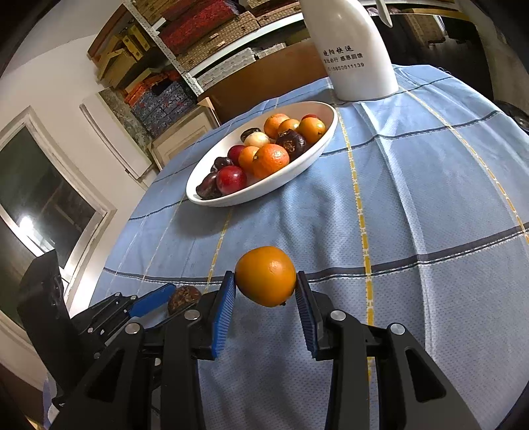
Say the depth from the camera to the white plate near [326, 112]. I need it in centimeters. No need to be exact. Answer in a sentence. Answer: Measured from the camera, the white plate near [326, 112] is 26 centimeters away.
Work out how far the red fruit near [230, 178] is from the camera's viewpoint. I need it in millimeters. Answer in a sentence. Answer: In camera coordinates, the red fruit near [230, 178] has a depth of 240 millimeters.
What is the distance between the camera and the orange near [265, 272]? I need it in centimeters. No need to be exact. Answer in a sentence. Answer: The camera sees the orange near [265, 272] at a depth of 11 centimeters.
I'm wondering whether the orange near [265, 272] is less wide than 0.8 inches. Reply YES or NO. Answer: NO
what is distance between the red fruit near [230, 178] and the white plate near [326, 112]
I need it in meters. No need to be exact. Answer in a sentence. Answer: Going straight from the red fruit near [230, 178] to the white plate near [326, 112] covers 0.17 meters.
